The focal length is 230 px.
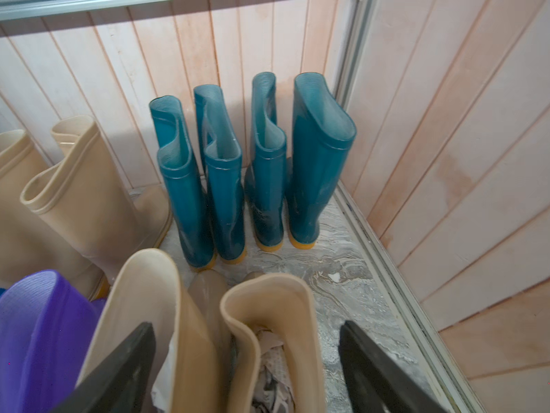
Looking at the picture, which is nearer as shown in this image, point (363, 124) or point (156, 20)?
point (156, 20)

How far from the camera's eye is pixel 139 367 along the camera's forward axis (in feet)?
0.254

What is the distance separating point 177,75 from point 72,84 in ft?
0.689

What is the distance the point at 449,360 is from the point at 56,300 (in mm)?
545

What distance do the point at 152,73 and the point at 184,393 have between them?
0.511 metres

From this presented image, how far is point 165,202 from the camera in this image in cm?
52.0

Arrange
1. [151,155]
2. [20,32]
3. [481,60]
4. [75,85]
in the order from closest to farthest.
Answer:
[481,60] → [20,32] → [75,85] → [151,155]

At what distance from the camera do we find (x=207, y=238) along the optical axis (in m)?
0.377

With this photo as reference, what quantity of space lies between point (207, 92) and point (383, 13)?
0.348 meters

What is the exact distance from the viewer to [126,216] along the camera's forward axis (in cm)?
34.4

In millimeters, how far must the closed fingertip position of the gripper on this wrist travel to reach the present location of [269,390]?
128

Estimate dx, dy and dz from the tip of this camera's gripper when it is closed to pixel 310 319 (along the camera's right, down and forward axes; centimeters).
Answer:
(3.4, 2.0, 6.2)

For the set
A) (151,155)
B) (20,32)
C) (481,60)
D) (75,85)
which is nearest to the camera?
(481,60)

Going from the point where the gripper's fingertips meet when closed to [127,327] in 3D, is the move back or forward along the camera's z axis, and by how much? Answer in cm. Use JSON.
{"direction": "forward", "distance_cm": 6.3}

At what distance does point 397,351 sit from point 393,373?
38.9 cm

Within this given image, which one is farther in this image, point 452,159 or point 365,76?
point 365,76

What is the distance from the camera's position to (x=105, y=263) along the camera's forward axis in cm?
32.3

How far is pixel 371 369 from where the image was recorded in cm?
8.3

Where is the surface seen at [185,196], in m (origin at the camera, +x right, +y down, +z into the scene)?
(-0.111, -0.012, 0.273)

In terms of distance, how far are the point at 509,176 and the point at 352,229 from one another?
0.272 m

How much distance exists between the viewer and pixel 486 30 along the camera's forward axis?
11.73 inches

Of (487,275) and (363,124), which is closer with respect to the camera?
(487,275)

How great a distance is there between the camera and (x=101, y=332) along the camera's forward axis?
13.8 cm

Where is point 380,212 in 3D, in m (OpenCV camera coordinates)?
(0.231, 0.012, 0.550)

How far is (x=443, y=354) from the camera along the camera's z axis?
1.387 ft

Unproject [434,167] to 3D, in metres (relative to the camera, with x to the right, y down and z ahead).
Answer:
(0.251, -0.058, 0.400)

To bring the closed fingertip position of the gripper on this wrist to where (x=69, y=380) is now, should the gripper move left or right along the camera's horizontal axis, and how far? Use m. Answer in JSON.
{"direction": "left", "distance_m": 0.128}
